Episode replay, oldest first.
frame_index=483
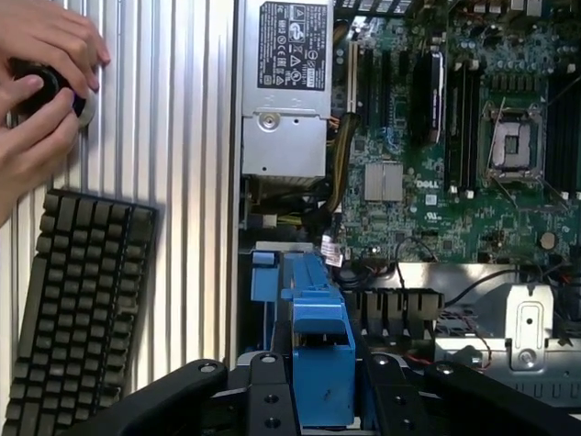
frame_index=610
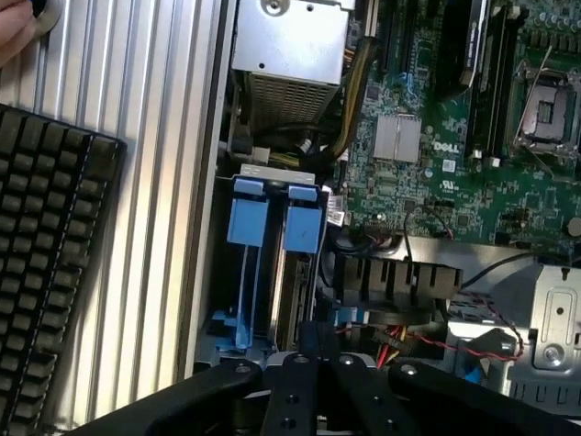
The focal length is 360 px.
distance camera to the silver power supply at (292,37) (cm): 21
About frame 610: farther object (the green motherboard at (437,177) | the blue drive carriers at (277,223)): green motherboard
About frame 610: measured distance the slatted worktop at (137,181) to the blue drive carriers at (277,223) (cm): 19
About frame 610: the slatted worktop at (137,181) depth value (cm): 36
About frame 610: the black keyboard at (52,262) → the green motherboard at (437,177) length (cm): 38
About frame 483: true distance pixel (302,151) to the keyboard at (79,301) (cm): 31
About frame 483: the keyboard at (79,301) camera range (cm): 40
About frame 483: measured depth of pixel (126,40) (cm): 43
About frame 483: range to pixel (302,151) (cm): 27
